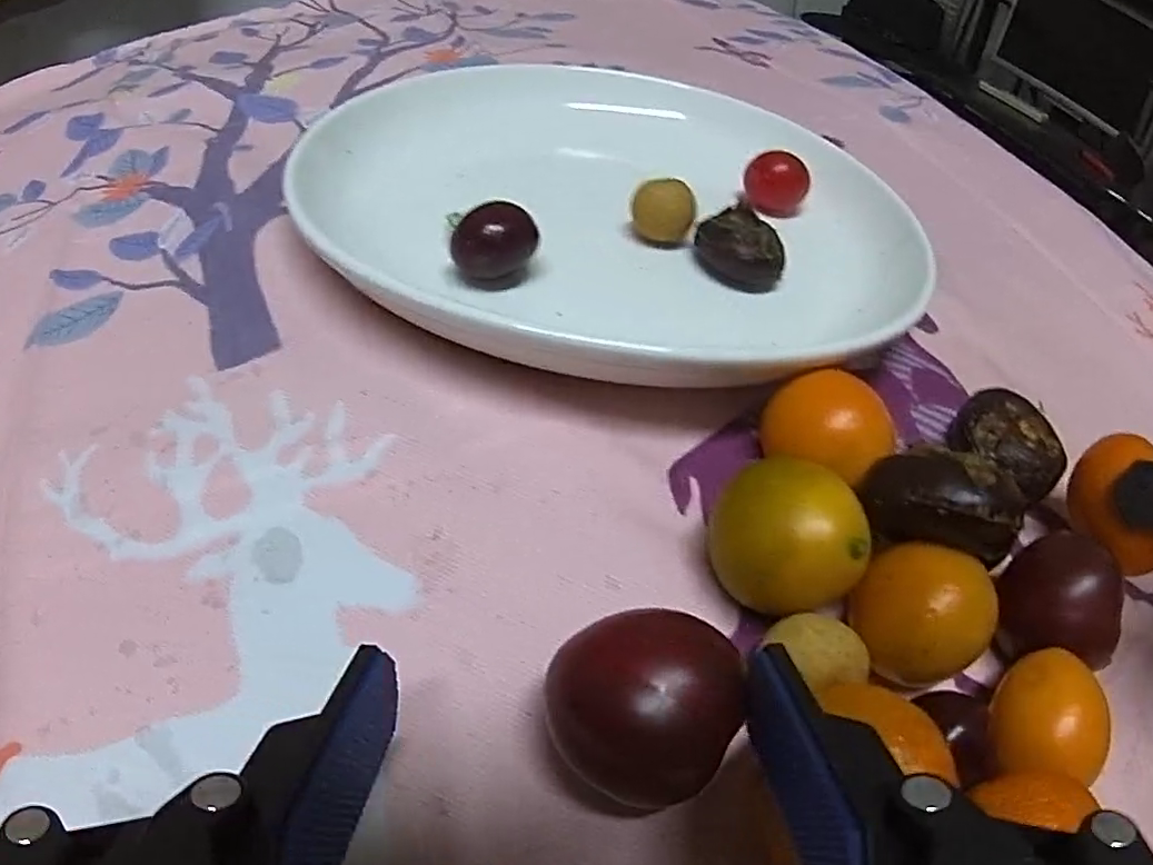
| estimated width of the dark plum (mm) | 37 |
